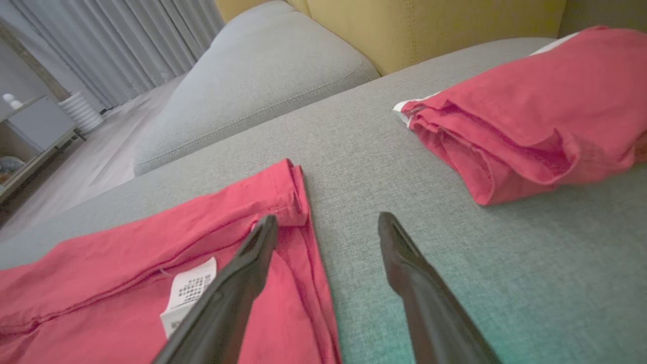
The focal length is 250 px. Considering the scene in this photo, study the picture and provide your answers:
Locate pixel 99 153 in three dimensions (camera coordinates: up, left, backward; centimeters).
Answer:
(37.7, 172.4, -186.8)

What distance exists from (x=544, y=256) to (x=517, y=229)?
16 mm

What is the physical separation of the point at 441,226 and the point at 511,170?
42 mm

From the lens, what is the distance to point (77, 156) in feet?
6.673

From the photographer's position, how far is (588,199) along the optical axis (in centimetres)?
12.1

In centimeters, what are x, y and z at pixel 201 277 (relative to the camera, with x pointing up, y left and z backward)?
(-4.4, 7.1, -14.4)

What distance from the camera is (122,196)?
29.1 centimetres

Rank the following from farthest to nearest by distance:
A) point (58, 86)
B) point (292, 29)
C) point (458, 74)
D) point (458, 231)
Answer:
point (58, 86) > point (292, 29) > point (458, 74) > point (458, 231)

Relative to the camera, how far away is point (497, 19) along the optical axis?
0.375m

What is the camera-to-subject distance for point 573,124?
0.351ft

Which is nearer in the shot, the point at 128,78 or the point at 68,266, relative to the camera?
the point at 68,266

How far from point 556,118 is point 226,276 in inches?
6.07

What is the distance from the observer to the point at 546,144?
10.4 cm

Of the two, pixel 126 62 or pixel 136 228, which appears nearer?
pixel 136 228

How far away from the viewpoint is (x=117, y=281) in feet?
0.514

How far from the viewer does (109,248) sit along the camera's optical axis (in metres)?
0.183

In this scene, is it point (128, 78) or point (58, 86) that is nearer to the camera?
point (58, 86)

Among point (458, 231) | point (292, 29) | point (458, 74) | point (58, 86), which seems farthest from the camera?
point (58, 86)

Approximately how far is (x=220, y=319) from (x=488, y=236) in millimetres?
125

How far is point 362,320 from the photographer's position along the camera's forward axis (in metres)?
0.115

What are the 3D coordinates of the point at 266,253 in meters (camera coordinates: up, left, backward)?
(-0.018, 0.021, -0.090)

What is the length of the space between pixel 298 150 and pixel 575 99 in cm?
18.4

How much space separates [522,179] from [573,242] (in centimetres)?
3.6
